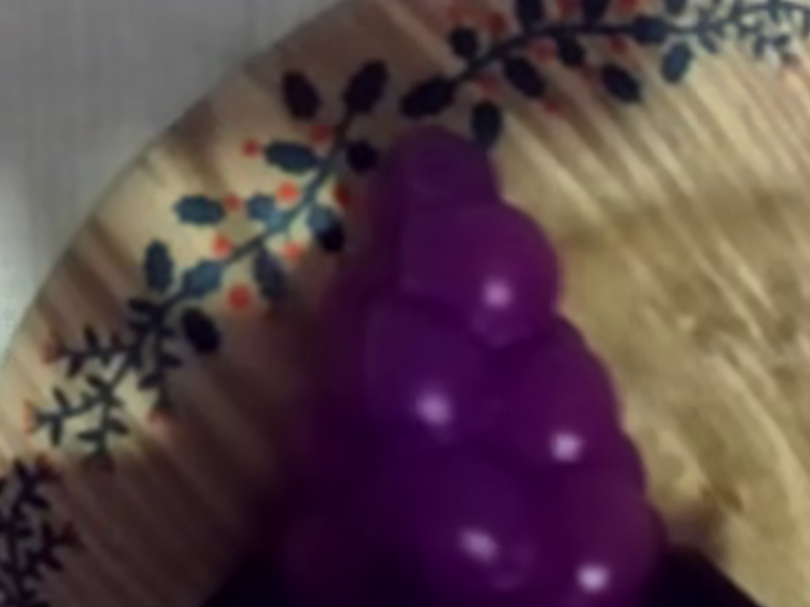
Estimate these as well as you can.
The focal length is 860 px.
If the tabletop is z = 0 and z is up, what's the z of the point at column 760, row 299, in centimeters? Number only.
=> 0.0
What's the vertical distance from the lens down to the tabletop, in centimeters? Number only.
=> 14.6
